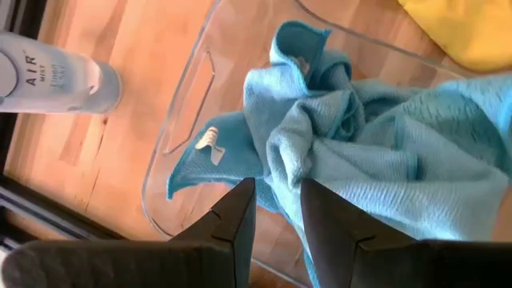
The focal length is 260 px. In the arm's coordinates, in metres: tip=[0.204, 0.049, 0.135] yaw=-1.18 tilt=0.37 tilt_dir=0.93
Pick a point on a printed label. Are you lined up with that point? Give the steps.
Printed label: at (209, 139)
Spot straight below the gripper: (291, 173)
Offset right in the image: about -0.060 m
Offset up in the image: about 0.022 m
Image right, in the arm's axes = (cos(yaw), sin(yaw)) = (cos(-1.18), sin(-1.18)) = (0.381, -0.925)
Image up, in the arm's axes = (-sin(yaw), cos(yaw)) = (0.925, 0.381)
Move = offset right * image right + offset up * image up = -0.060 * (0.381, -0.925) + 0.022 * (0.925, 0.381) = (-0.003, 0.064) m
Goal = tip + move = (0.204, 0.049) + (-0.003, 0.064) = (0.201, 0.113) m
Length of the move = sqrt((-0.003)^2 + 0.064^2) = 0.064 m
Lined up (within 0.02 m)? 0.064 >= 0.02, so no
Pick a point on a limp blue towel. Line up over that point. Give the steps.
Limp blue towel: at (404, 148)
Spot straight below the gripper: (291, 173)
Offset right in the image: about 0.067 m
Offset up in the image: about 0.017 m
Image right, in the arm's axes = (cos(yaw), sin(yaw)) = (cos(-1.18), sin(-1.18)) = (0.381, -0.925)
Image up, in the arm's axes = (-sin(yaw), cos(yaw)) = (0.925, 0.381)
Move = offset right * image right + offset up * image up = 0.067 * (0.381, -0.925) + 0.017 * (0.925, 0.381) = (0.041, -0.055) m
Goal = tip + move = (0.204, 0.049) + (0.041, -0.055) = (0.245, -0.006) m
Length of the move = sqrt(0.041^2 + (-0.055)^2) = 0.069 m
Lined up before the move (within 0.02 m)? 0.069 >= 0.02, so no
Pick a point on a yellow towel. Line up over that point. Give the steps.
Yellow towel: at (466, 24)
Spot straight below the gripper: (291, 173)
Offset right in the image: about 0.139 m
Offset up in the image: about 0.116 m
Image right, in the arm's axes = (cos(yaw), sin(yaw)) = (cos(-1.18), sin(-1.18)) = (0.381, -0.925)
Image up, in the arm's axes = (-sin(yaw), cos(yaw)) = (0.925, 0.381)
Move = offset right * image right + offset up * image up = 0.139 * (0.381, -0.925) + 0.116 * (0.925, 0.381) = (0.160, -0.084) m
Goal = tip + move = (0.204, 0.049) + (0.160, -0.084) = (0.364, -0.035) m
Length of the move = sqrt(0.160^2 + (-0.084)^2) = 0.181 m
Lined up before the move (within 0.02 m)? 0.181 >= 0.02, so no
